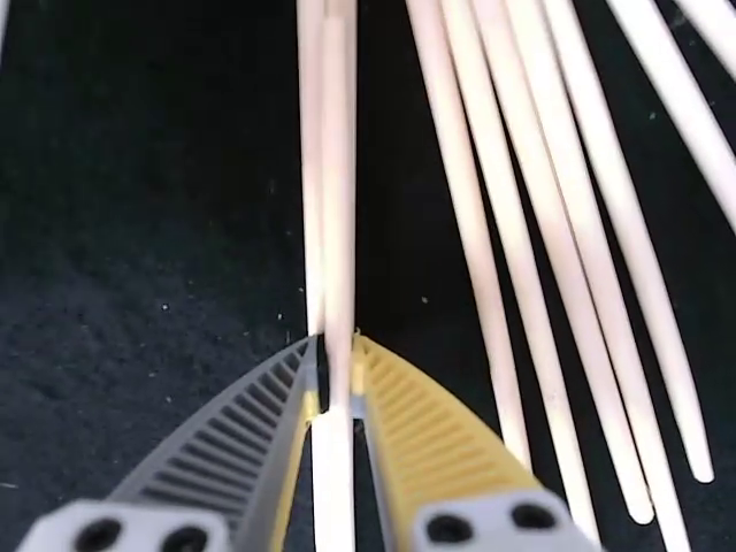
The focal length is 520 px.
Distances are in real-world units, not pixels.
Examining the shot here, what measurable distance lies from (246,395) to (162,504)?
1.11 inches

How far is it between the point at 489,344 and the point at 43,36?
11.9 centimetres

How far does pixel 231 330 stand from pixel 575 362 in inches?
3.35

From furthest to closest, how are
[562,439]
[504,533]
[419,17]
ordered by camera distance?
[562,439] > [419,17] > [504,533]

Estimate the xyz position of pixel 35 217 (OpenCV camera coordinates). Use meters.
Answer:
(-0.076, -0.014, 0.120)

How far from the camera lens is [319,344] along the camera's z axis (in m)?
0.121

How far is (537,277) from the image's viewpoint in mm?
121

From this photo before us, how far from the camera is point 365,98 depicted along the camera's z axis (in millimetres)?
109

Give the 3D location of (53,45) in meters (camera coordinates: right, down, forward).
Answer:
(-0.064, -0.048, 0.107)

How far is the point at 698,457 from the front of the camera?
0.444ft

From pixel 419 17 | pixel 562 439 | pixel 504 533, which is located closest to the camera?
pixel 504 533

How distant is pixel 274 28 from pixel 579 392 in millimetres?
110

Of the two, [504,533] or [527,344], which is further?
[527,344]

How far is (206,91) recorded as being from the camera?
0.109 metres

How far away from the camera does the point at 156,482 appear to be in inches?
3.20

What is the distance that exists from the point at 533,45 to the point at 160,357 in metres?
0.112

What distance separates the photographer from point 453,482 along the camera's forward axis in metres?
0.085

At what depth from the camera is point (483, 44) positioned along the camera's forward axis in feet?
0.344

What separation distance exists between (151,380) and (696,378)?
5.41 inches

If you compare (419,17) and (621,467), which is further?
(621,467)

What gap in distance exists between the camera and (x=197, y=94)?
10.9 centimetres

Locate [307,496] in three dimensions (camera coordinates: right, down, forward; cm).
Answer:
(-1.6, 6.1, 14.4)
